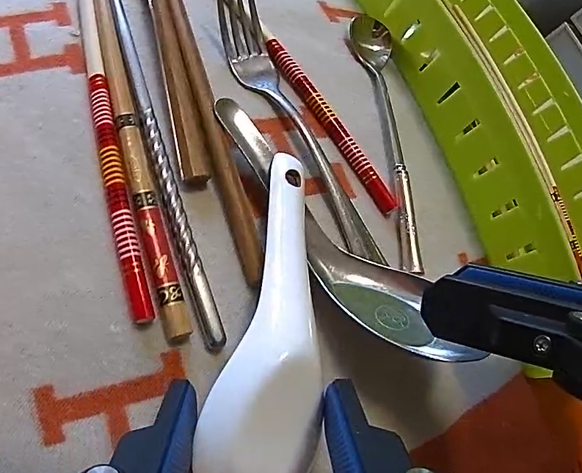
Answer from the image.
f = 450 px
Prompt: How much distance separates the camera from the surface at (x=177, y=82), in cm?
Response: Its depth is about 15.4 centimeters.

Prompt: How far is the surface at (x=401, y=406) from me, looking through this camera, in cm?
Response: Estimated at 15.4 centimeters.

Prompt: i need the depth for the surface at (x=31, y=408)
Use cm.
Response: The surface at (x=31, y=408) sits about 10.3 centimeters away.

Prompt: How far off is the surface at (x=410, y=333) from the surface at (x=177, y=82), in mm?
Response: It's about 118 millimeters.

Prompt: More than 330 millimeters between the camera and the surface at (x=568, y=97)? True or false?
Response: false

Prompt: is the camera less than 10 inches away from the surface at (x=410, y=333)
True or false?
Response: true

